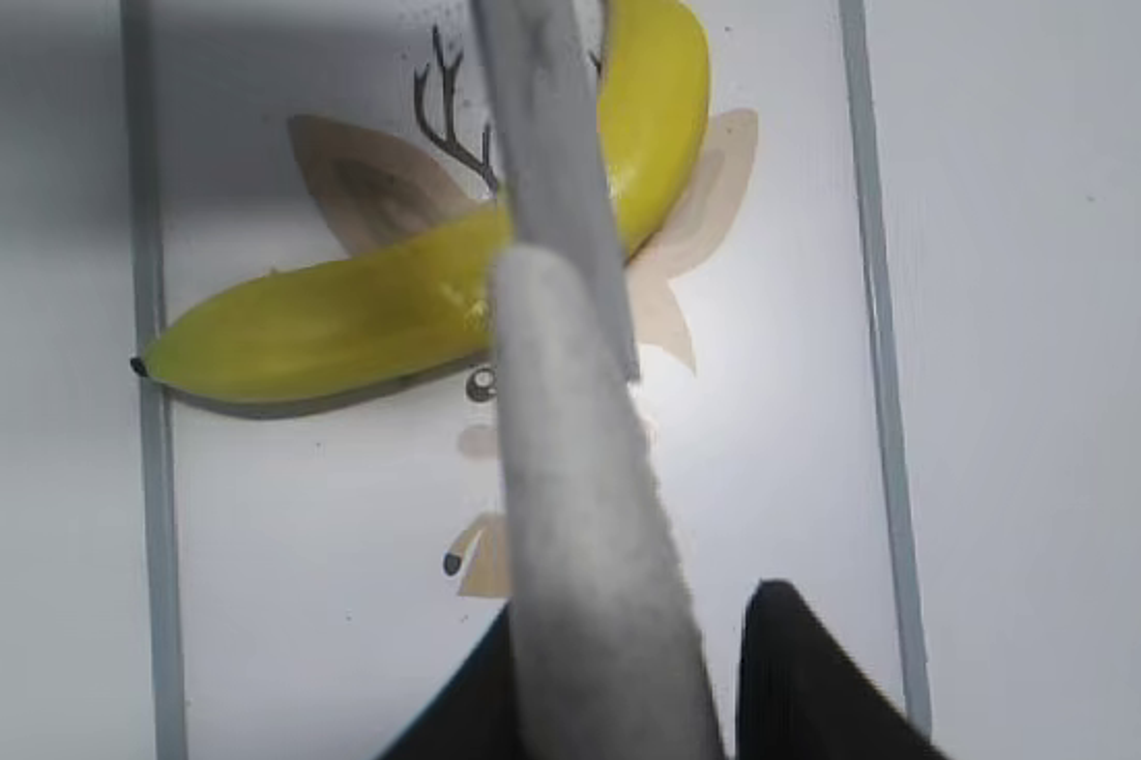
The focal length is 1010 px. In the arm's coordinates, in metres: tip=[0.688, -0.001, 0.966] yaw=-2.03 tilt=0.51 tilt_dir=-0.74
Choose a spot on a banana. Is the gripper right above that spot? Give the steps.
Banana: at (437, 290)
Spot straight below the gripper: (656, 671)
Gap right in the picture ≈ -0.031 m
Gap up in the picture ≈ 0.079 m
Picture right, in the arm's axes = (cos(yaw), sin(yaw)) = (cos(-2.03), sin(-2.03)) = (-0.443, -0.896)
Picture up, in the arm's axes = (-sin(yaw), cos(yaw)) = (0.896, -0.443)
Move = gap right · picture right + gap up · picture up = -0.031 · (-0.443, -0.896) + 0.079 · (0.896, -0.443) = (0.085, -0.007) m
Goal = tip + move = (0.688, -0.001) + (0.085, -0.007) = (0.773, -0.008) m
Distance to move = √(0.085² + (-0.007)²) = 0.085 m
Lined up (within 0.02 m)? 0.085 ≥ 0.02, so no
